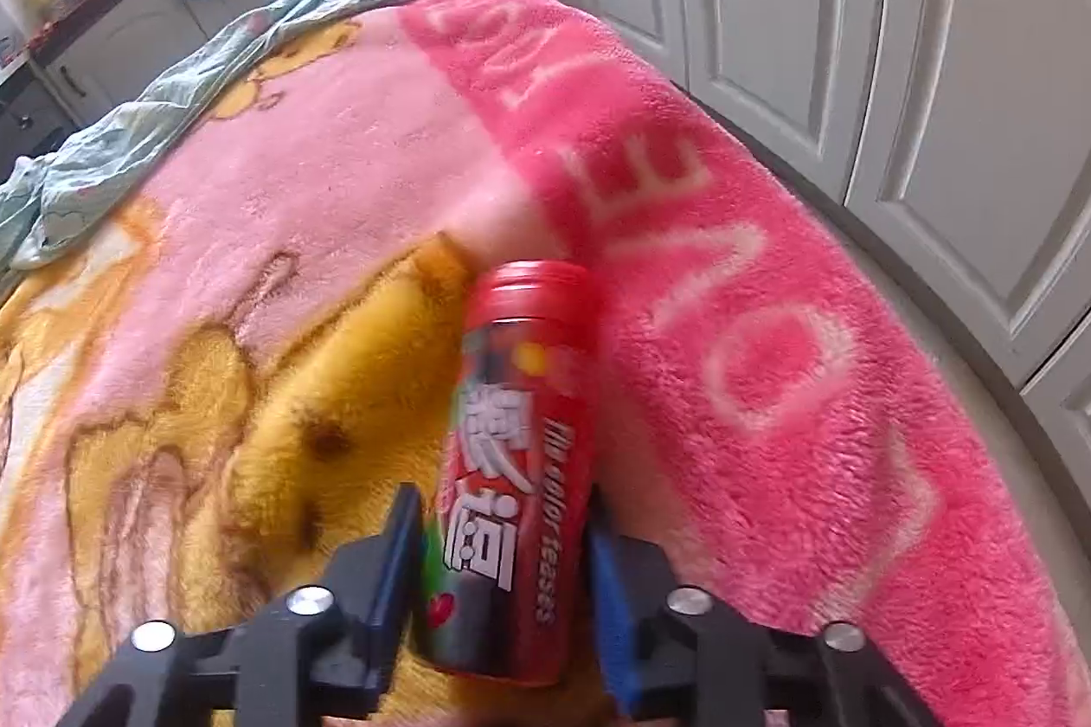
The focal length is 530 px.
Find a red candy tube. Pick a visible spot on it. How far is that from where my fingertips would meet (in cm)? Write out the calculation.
Where the fingertips would meet: at (503, 517), depth ≈ 12.9 cm
Red candy tube: at (512, 477), depth ≈ 10.1 cm
Ahead = object depth - fingertip depth = 10.1 - 12.9 = -2.8 cm
Right of the fingertips ≈ 0.2 cm
Down from the fingertips ≈ -1.6 cm
Straight-line distance = √(ahead² + right² + down²) = √((-2.8)² + 0.2² + (-1.6)²) = 3.2 cm
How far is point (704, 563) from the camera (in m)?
0.106
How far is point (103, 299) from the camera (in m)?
0.231
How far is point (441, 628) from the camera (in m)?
0.093
